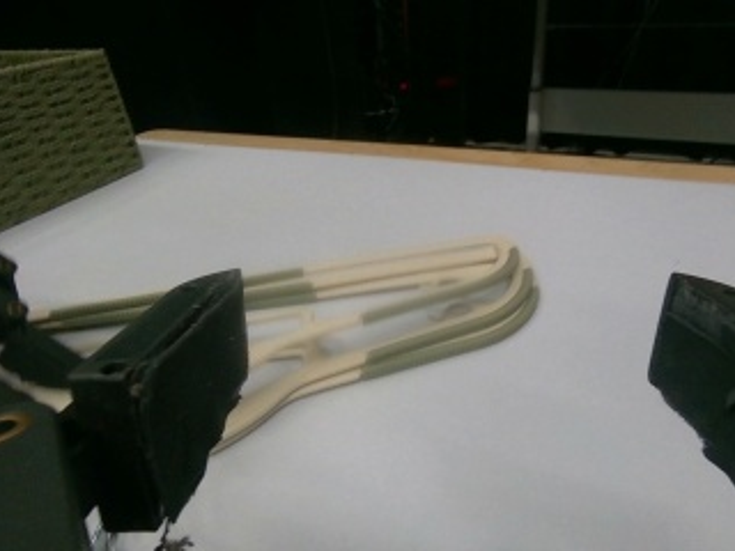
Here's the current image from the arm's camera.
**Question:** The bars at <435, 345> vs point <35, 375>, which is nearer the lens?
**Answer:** point <35, 375>

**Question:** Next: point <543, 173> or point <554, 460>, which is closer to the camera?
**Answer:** point <554, 460>

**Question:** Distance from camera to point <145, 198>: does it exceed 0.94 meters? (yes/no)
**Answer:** no

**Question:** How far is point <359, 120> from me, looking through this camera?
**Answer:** 1.842 meters

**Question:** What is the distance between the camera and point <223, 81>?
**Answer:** 1.514 meters

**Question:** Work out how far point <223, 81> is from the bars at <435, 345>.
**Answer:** 1.472 meters

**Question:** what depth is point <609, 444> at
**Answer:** 0.201 meters

